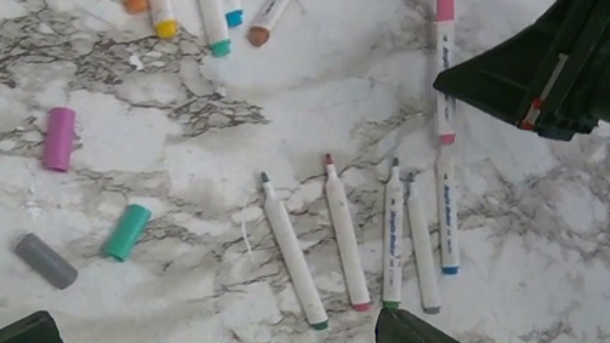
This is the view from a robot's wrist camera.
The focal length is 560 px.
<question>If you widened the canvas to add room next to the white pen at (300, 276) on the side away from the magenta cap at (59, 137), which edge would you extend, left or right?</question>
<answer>right</answer>
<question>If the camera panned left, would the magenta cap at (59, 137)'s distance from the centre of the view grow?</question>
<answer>no</answer>
